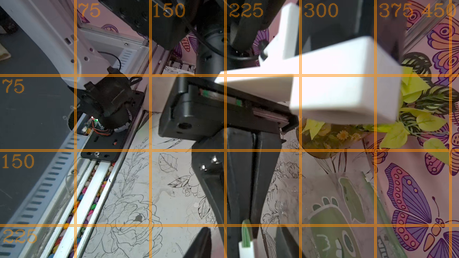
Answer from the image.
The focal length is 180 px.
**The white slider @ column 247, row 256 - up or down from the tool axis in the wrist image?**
down

